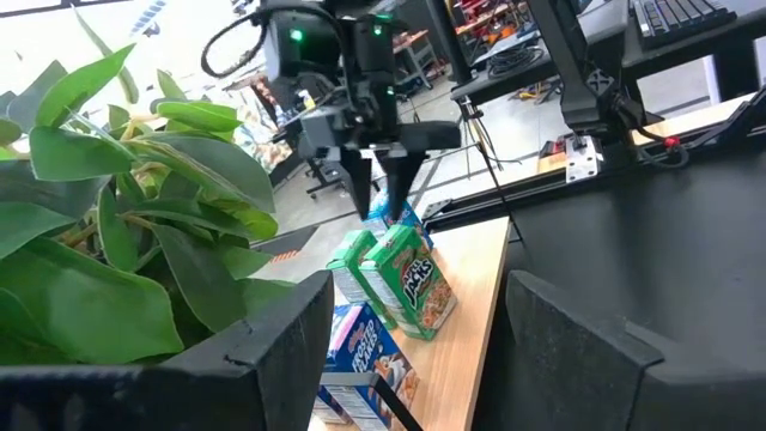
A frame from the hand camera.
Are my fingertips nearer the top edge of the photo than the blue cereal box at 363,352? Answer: Yes.
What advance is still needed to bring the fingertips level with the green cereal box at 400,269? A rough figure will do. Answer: Roughly 0.31 m.
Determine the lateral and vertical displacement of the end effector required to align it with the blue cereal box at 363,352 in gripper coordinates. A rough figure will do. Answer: Left by 0.03 m / down by 0.19 m.
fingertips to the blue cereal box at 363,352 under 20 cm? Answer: No.
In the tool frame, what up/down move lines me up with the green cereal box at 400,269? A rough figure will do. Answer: Down by 0.16 m.
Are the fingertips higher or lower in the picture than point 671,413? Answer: Higher.
